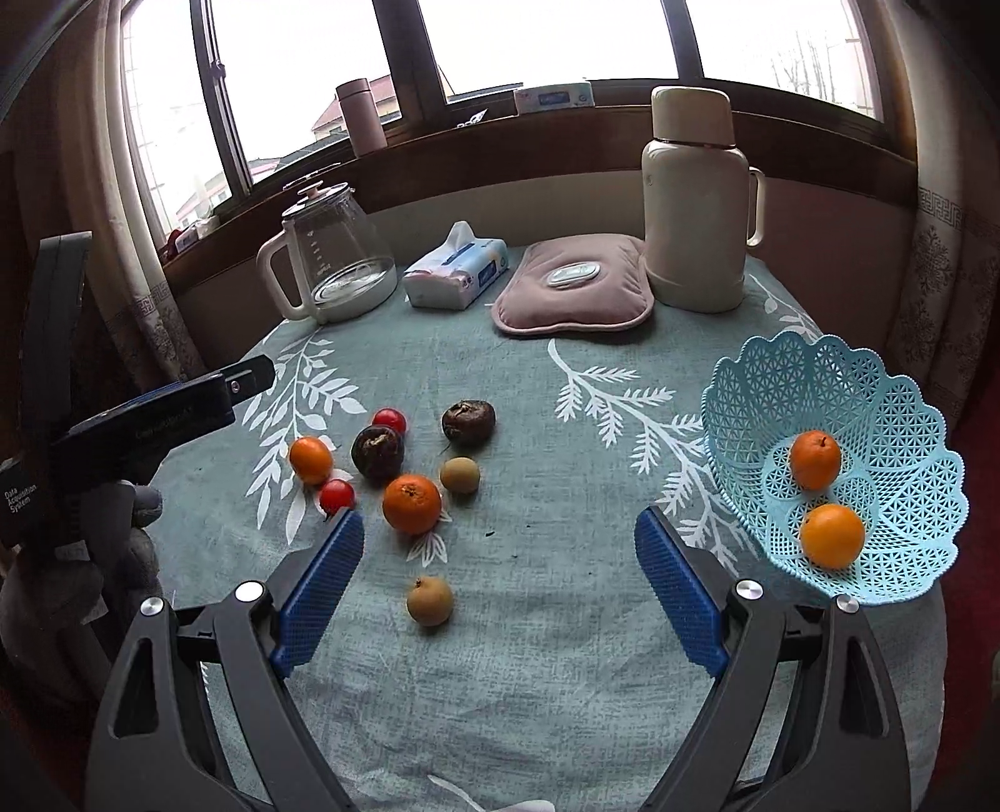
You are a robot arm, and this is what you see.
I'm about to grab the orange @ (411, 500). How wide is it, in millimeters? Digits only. 38
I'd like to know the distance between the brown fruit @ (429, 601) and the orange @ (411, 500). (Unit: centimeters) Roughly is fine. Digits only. 7
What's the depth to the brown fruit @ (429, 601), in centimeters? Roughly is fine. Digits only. 19
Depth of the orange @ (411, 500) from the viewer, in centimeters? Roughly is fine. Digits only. 23
